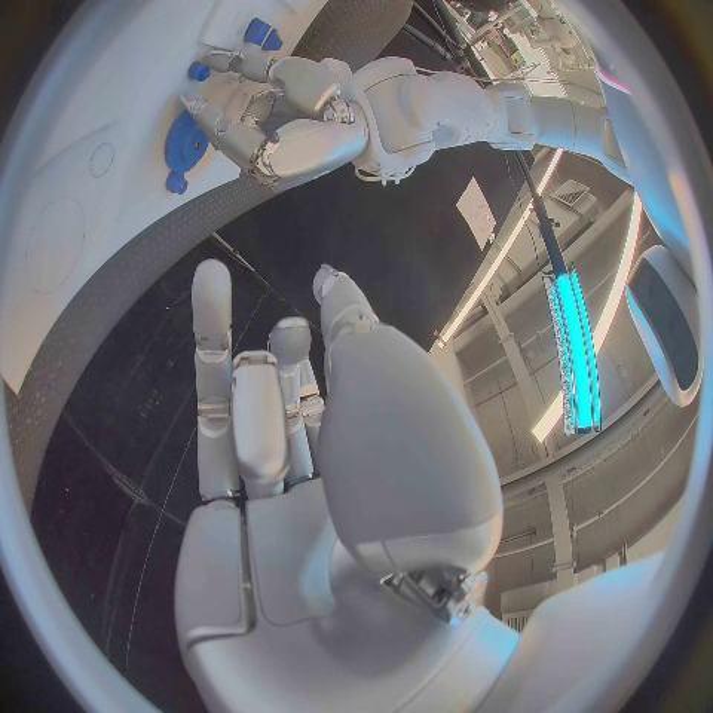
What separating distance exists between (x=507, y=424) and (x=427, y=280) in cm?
211.5

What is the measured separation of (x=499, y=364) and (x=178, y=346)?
10.787ft

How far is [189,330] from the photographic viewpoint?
1.982 ft

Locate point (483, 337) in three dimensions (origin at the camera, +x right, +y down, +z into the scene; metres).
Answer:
(2.077, -0.231, 2.709)

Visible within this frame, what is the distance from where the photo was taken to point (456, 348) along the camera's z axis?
10.140ft

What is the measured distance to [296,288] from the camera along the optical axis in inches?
36.70

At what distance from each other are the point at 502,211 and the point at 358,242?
996mm

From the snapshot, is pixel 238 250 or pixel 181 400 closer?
pixel 181 400

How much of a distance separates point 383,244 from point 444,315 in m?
0.522

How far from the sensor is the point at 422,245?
950 millimetres

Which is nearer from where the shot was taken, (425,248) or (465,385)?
(425,248)

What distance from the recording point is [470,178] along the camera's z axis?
0.832 meters

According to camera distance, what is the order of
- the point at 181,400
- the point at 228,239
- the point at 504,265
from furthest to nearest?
the point at 504,265 > the point at 228,239 > the point at 181,400

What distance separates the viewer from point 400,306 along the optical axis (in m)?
1.062

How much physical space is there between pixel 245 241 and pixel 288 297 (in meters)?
0.300

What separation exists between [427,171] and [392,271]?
18.22 inches

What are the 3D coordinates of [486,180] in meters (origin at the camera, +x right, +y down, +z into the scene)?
(0.809, -0.837, 0.845)

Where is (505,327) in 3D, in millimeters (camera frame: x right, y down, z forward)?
(1920, -286, 2021)

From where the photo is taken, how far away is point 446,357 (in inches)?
112.47

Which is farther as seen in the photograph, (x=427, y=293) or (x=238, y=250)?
(x=427, y=293)

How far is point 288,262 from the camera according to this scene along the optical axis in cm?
87.2

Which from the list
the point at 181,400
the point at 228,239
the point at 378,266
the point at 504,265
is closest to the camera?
the point at 181,400

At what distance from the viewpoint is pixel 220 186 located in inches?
9.41
